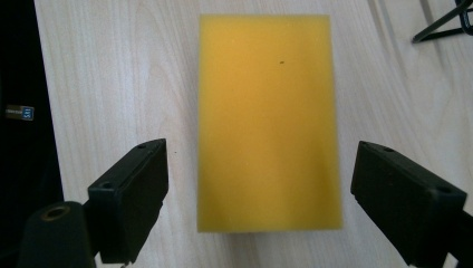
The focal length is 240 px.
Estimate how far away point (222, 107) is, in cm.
12.1
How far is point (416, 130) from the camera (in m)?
0.156
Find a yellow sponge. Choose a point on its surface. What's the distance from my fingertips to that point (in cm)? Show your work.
Where the fingertips would meet: pixel (255, 148), depth ≈ 11.2 cm
Yellow sponge: pixel (270, 183), depth ≈ 11.7 cm
Forward = object depth - fingertip depth = 11.7 - 11.2 = 0.5 cm
Right of the fingertips ≈ 0.8 cm
Down from the fingertips ≈ 1.8 cm
Distance = √(forward² + right² + down²) = √(0.5² + 0.8² + 1.8²) = 2.0 cm
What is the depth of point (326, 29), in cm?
12.6
